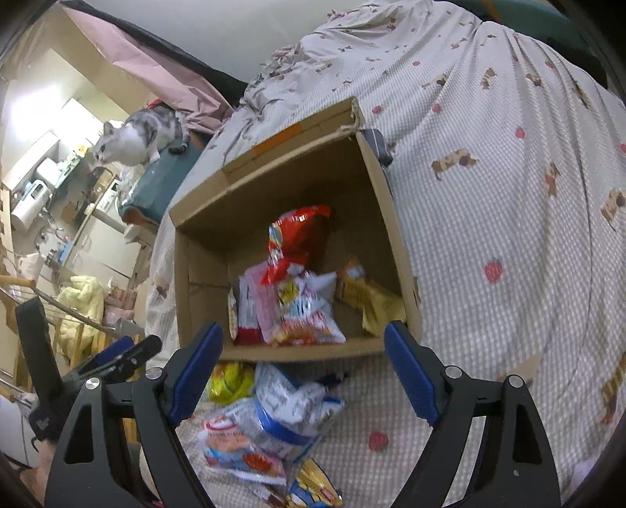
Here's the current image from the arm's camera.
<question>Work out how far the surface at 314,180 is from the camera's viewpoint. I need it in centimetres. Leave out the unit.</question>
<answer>26.0</answer>
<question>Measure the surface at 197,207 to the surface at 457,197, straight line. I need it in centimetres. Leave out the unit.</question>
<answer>38.7</answer>
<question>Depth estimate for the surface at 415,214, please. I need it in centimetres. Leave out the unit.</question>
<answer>27.9</answer>
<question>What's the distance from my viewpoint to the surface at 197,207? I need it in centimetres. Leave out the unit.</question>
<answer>36.7</answer>
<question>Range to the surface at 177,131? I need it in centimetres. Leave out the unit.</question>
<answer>65.3</answer>
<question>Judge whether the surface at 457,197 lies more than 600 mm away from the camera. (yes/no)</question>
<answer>No</answer>
